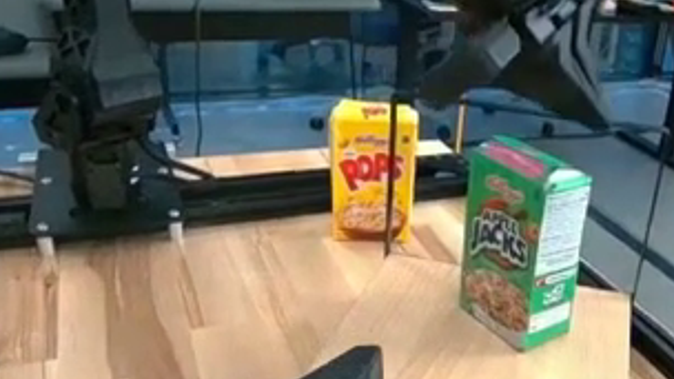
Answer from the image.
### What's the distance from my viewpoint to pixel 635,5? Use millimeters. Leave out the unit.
2683

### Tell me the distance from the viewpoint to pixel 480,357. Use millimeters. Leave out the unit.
457

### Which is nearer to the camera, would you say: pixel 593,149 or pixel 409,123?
pixel 409,123

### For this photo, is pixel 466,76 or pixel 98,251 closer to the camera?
pixel 466,76

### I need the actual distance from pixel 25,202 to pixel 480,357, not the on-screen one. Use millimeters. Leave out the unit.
487

